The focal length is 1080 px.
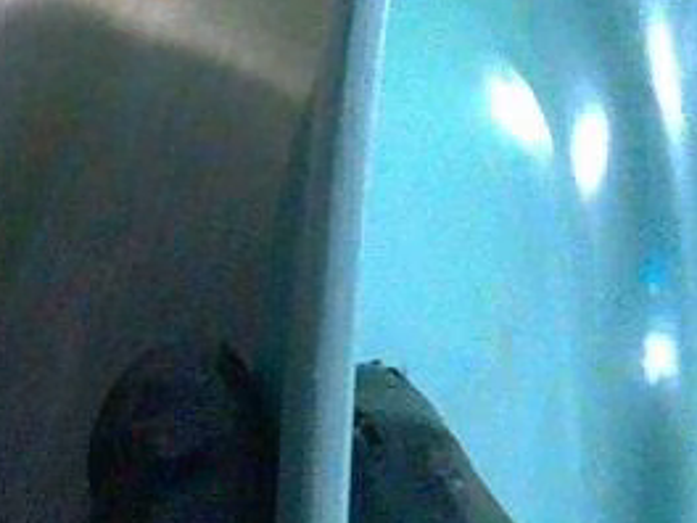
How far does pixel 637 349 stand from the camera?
0.774ft

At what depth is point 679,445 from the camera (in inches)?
9.45

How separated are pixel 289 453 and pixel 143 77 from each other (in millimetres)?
83

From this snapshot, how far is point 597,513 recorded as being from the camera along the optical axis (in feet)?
0.729

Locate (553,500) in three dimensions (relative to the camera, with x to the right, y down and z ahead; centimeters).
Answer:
(3.7, 4.5, 20.5)

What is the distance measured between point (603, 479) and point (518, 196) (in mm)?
67

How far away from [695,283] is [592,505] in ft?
0.181

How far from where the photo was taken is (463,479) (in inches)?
2.91

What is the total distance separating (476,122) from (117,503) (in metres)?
0.122

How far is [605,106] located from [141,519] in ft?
0.559

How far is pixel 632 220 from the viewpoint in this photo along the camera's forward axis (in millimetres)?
230

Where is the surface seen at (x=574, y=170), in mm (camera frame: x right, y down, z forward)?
(41, -17, 213)

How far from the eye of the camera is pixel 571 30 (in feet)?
0.660

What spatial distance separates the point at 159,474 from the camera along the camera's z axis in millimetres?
68

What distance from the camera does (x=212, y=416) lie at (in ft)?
0.239

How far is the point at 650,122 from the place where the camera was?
0.226 metres

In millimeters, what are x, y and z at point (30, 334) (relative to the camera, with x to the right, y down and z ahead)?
(-32, 7, 104)

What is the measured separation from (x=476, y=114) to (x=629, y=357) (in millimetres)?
79
